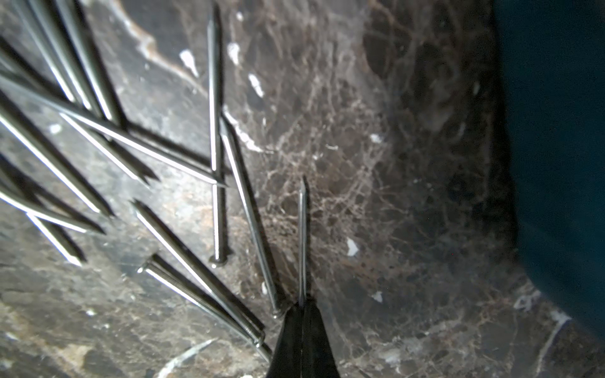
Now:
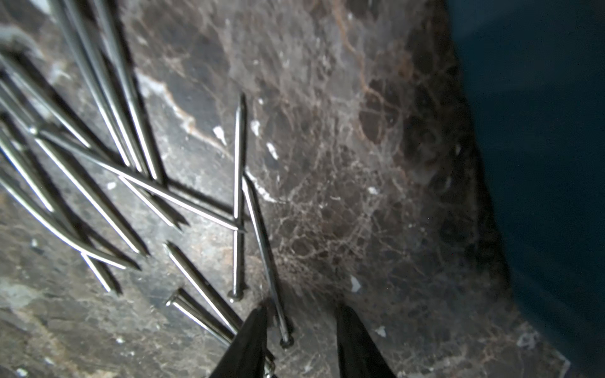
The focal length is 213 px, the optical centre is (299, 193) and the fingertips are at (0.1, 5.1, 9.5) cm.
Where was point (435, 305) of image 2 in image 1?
[435, 269]
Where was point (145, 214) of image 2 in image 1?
[103, 166]
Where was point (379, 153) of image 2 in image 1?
[386, 91]
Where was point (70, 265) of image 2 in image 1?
[18, 229]
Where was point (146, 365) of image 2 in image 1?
[123, 338]
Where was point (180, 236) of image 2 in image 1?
[149, 193]
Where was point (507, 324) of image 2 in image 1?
[507, 287]
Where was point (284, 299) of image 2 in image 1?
[273, 264]
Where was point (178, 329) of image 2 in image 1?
[156, 299]
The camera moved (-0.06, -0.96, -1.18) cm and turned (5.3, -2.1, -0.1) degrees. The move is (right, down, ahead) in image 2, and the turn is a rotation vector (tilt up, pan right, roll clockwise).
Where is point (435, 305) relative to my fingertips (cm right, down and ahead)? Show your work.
Same point in image 1: (435, 269)
Lens distortion: small
Corrected for the turn = (435, 269) rotated by (-5.3, 2.1, 0.1) degrees = (452, 295)
Disparity in x = 452 - 435 = 17 px
Pixels from centre = 452 - 299 = 153 px
Depth = (focal length * move right - pixels from centre * move ahead) / disparity = (213 * (-0.06) - 153 * (-1.18)) / 17 = (-12.78 - (-180.54)) / 17 = 167.76 / 17 = 9.9 cm
Right of the camera ≈ 6.3 cm
Down from the camera ≈ 4.9 cm
From the fingertips = (right, down, depth) - fingertips = (6.3, 4.9, 9.9) - (0.1, 5.1, 9.5) = (6.2, -0.2, 0.4) cm
If I closed now, would that point be between the fingertips? no
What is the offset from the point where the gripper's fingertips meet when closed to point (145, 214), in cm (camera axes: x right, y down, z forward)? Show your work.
Same point in image 1: (103, 166)
Lens distortion: small, but non-square pixels can throw off triangulation
Depth ≈ 8.4 cm
Right of the camera = (x - centre x) * depth / focal length = (145 - 299) * 8.4 / 213 = -6.1 cm
Down from the camera = (y - centre y) * depth / focal length = (214 - 193) * 8.4 / 213 = 0.8 cm
From the fingertips = (right, down, depth) - fingertips = (-6.1, 0.8, 8.4) - (0.1, 5.1, 9.5) = (-6.2, -4.3, -1.1) cm
If I closed now, would that point be between the fingertips? no
